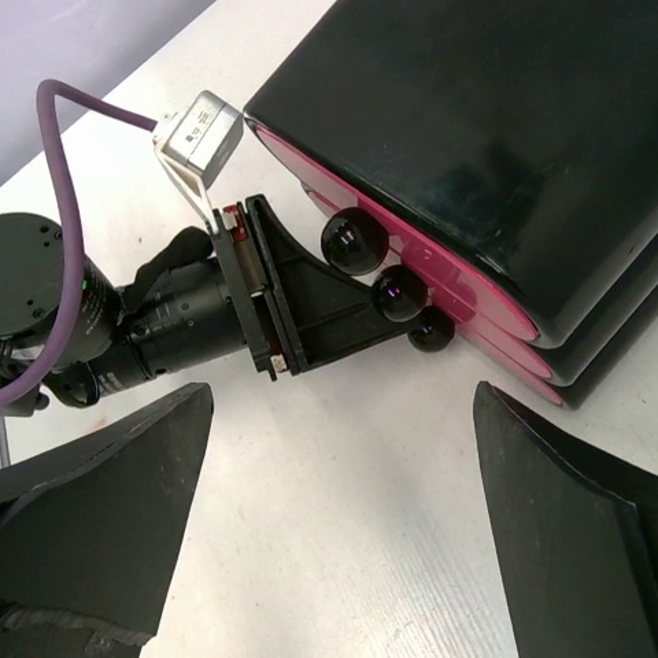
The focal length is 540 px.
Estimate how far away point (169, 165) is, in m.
0.284
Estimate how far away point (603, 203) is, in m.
0.179
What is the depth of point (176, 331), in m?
0.287
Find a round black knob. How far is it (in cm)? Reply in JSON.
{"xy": [354, 236], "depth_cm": 23.1}
